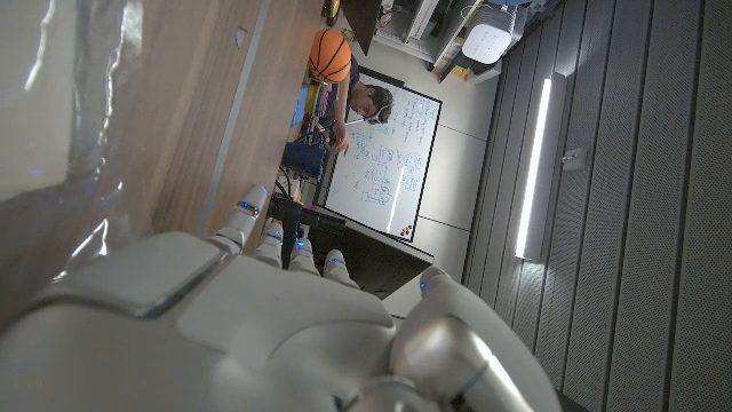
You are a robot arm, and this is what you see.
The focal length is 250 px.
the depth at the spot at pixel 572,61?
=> 1.83 m
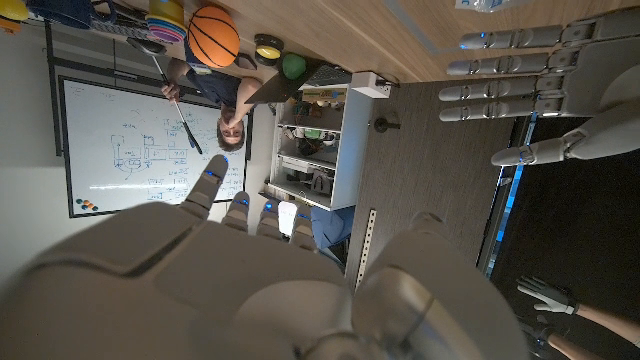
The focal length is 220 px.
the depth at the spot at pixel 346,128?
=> 1.81 m
